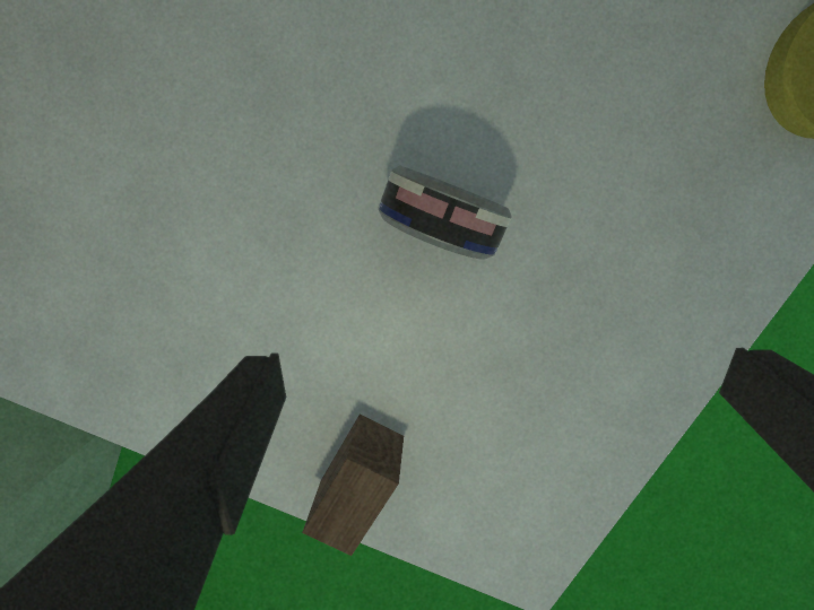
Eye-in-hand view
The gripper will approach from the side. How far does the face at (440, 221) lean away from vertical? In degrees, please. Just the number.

87

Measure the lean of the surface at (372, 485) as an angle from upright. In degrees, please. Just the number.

90

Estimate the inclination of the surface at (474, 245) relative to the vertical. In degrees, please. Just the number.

58

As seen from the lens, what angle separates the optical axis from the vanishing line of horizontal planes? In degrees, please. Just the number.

73

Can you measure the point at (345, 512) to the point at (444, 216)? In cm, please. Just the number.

24.4

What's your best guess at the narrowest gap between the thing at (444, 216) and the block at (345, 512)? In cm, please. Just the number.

17.6

